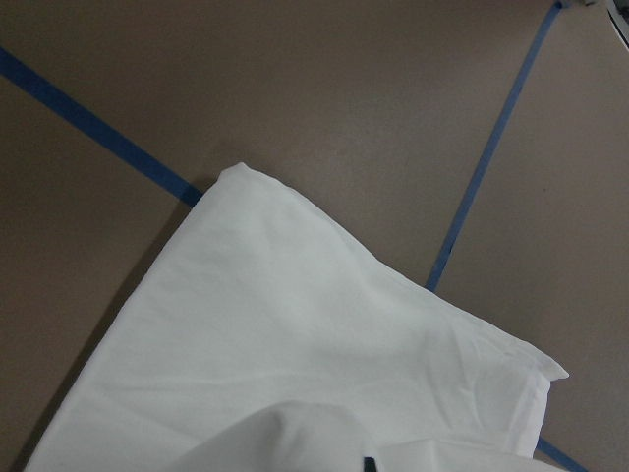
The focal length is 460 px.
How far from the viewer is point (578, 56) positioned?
430 millimetres

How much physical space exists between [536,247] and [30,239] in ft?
1.19

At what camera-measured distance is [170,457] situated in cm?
22.5

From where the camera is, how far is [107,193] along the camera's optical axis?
22.2cm

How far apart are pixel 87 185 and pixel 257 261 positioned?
92 mm

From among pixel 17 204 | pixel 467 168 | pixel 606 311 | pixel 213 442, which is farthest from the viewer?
pixel 606 311

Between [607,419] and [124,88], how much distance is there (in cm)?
48.6

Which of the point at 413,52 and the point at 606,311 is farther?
the point at 606,311

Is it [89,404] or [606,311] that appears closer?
[89,404]

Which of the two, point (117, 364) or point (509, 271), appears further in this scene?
point (509, 271)

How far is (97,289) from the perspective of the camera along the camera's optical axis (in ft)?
0.71

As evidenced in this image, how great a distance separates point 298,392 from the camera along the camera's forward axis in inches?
10.32

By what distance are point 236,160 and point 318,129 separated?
5.9 centimetres

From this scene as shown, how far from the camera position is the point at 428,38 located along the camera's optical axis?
0.33 m

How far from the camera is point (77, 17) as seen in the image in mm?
219

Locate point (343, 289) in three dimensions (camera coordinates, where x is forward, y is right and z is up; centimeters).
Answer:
(27.9, 1.7, -3.1)

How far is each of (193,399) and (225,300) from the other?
0.05 m

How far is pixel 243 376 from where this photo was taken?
24.7 cm

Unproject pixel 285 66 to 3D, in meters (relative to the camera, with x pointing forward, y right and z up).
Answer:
(0.273, -0.018, 0.103)

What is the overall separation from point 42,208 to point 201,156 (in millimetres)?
80

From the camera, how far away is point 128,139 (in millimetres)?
228

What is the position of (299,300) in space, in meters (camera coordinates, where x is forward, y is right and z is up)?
(0.264, -0.009, -0.036)

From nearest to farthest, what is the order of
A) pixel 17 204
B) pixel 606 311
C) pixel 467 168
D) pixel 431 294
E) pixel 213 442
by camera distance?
1. pixel 17 204
2. pixel 213 442
3. pixel 431 294
4. pixel 467 168
5. pixel 606 311
